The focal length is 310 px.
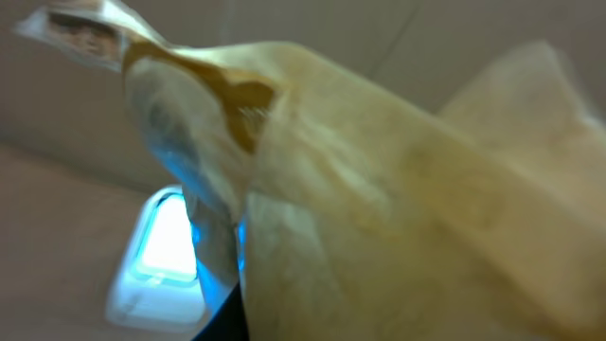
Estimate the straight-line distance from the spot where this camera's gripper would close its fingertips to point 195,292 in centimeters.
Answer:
24.7

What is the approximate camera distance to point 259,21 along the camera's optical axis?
0.846ft

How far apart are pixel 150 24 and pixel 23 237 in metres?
0.27

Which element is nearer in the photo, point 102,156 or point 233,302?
point 233,302

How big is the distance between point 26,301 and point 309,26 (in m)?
0.37

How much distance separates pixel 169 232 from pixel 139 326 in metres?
0.10

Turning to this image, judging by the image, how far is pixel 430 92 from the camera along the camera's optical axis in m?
0.28

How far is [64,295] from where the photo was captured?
311 millimetres

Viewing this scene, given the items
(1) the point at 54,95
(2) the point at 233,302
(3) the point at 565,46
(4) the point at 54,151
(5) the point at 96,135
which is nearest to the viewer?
(2) the point at 233,302

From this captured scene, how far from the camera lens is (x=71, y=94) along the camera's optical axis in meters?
0.34

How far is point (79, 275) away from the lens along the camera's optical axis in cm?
32.7

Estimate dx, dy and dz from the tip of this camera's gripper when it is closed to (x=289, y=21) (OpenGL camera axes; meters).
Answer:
(-0.009, 0.158, -0.160)

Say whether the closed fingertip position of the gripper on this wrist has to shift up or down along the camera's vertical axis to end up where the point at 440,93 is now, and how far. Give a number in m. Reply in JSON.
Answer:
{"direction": "up", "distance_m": 0.103}

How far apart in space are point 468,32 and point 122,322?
0.42 m

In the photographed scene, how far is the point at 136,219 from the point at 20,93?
19.3 cm

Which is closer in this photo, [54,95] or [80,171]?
[54,95]

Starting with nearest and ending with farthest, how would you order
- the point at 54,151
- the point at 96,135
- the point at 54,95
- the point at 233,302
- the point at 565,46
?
1. the point at 233,302
2. the point at 565,46
3. the point at 54,95
4. the point at 96,135
5. the point at 54,151

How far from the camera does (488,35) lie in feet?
0.78

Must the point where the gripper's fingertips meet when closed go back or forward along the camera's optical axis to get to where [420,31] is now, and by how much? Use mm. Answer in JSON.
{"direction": "forward", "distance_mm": 150}

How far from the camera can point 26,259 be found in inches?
12.56

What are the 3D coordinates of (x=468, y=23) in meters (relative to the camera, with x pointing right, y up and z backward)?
(0.130, 0.113, -0.235)

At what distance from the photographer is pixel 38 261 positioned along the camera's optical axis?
32.1cm

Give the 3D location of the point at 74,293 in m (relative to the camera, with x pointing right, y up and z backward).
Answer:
(-0.234, -0.128, -0.315)

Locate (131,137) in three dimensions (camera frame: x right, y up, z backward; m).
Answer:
(-0.204, 0.038, -0.368)

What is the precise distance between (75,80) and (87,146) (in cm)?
9.5

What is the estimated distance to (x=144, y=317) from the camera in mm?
318

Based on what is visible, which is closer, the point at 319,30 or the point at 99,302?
the point at 319,30
